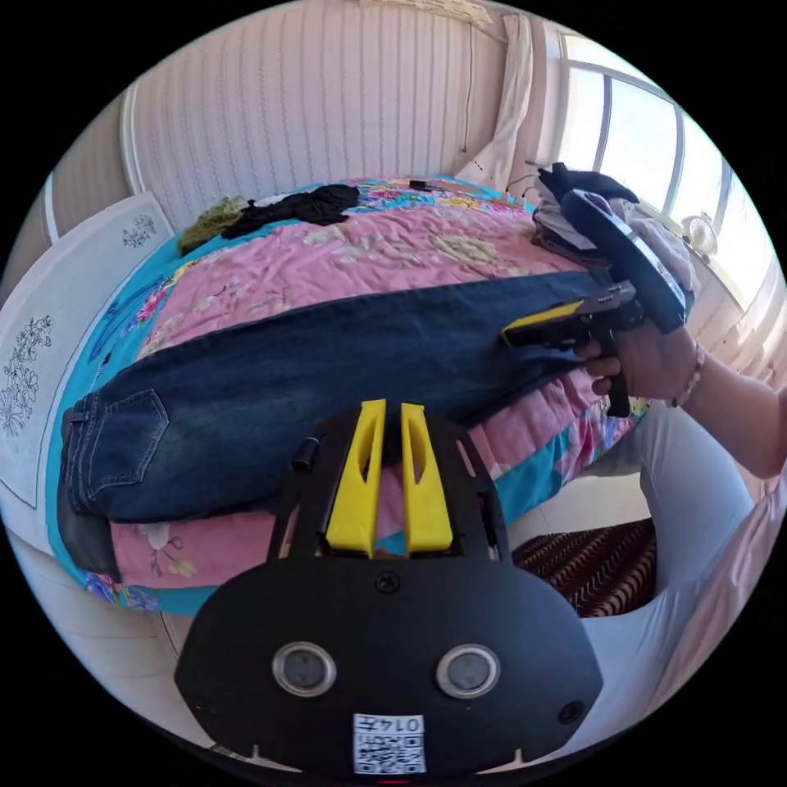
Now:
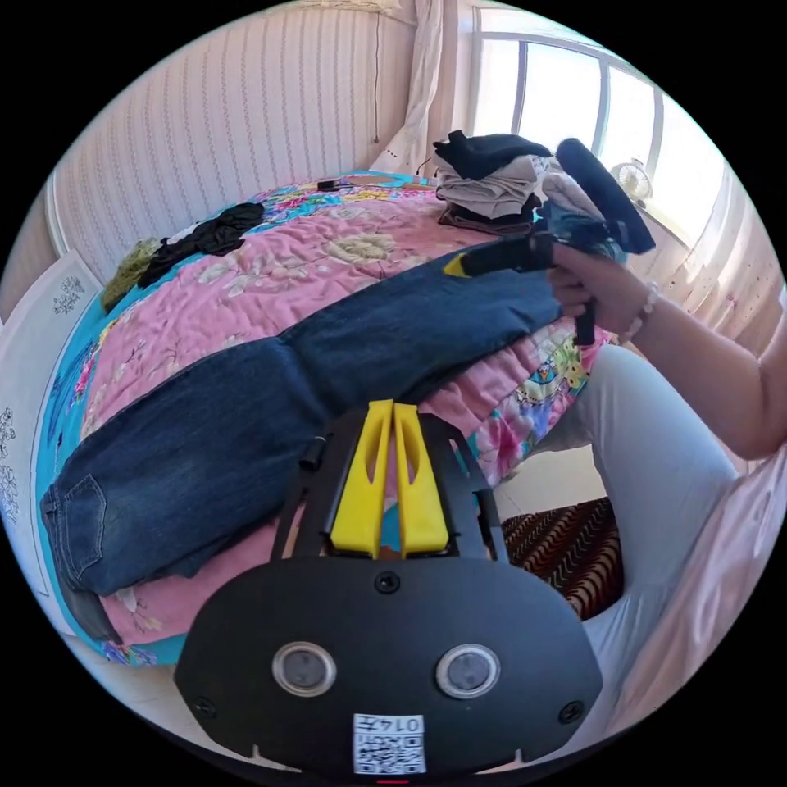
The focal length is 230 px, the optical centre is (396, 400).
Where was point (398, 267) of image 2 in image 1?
[506, 274]
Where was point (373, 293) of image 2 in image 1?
[492, 290]
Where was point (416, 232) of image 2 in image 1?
[513, 246]
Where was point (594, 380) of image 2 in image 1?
[653, 412]
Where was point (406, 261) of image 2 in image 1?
[511, 270]
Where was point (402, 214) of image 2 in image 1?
[498, 227]
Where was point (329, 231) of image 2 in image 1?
[434, 227]
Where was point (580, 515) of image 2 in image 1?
[619, 534]
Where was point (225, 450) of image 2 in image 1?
[351, 391]
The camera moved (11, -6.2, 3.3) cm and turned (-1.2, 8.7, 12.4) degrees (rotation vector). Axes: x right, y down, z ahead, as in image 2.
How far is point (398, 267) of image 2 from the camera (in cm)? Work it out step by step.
Match in image 1: (506, 274)
Lens distortion: too large to triangulate
Estimated depth: about 45.0 cm
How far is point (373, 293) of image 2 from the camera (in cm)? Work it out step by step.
Match in image 1: (492, 290)
Lens distortion: too large to triangulate
Estimated depth: about 36.5 cm
